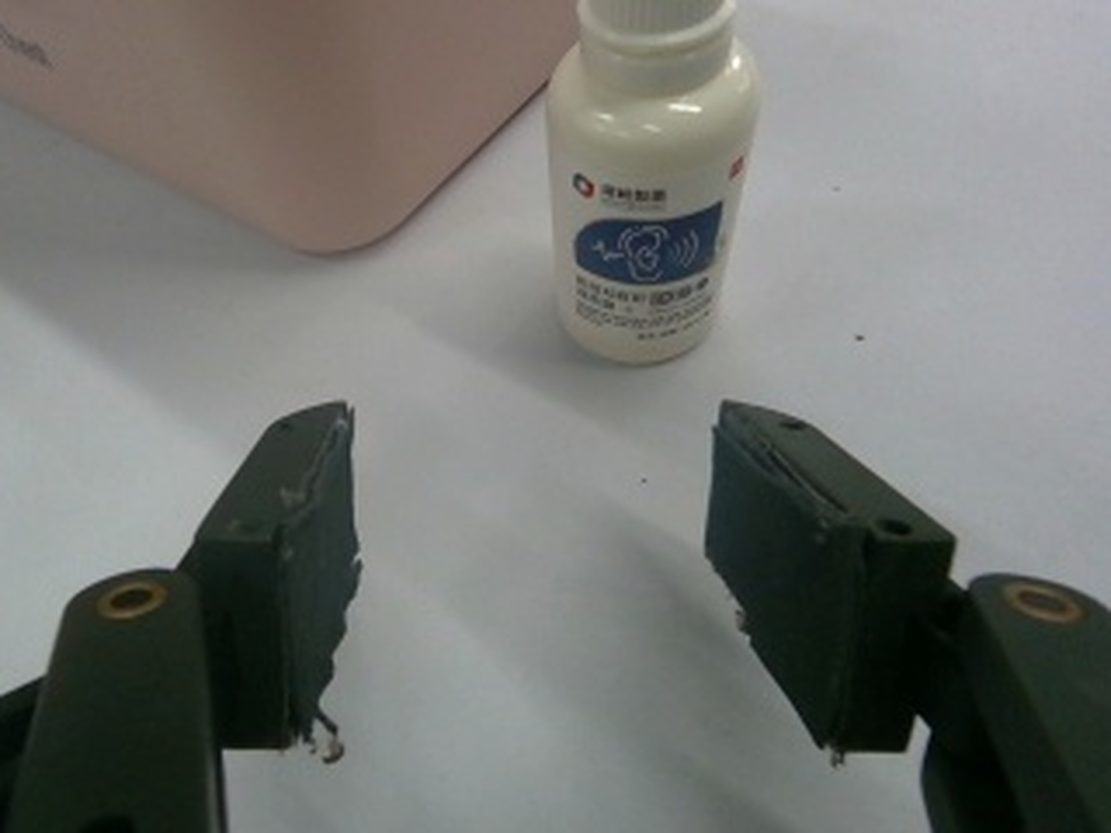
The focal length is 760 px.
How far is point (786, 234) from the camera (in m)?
0.156
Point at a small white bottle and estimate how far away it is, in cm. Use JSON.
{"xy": [654, 85], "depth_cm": 9.8}
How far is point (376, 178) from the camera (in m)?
0.153
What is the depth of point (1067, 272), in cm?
14.2
